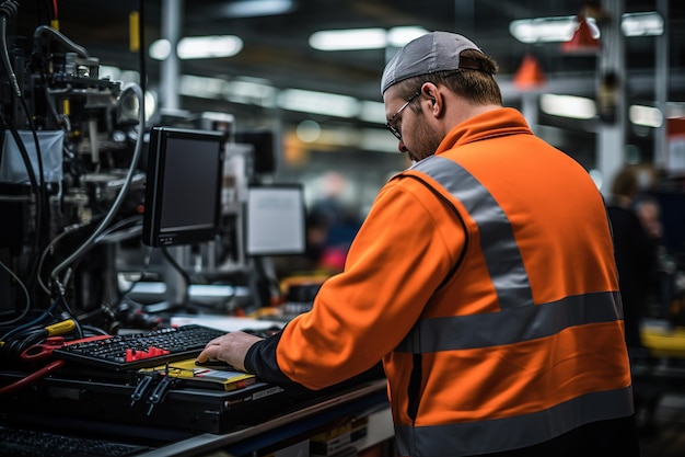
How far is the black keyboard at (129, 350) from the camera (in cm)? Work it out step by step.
Edge pixels: (58, 358), (225, 334)
Real span ≈ 34.4 cm
Apparent span = sqrt((225 - 58)^2 + (358 - 334)^2) = 169 px
Focal length ≈ 850 px
Distance = focal length * real span / apparent span = 850 * 34.4 / 169 = 173.0 cm
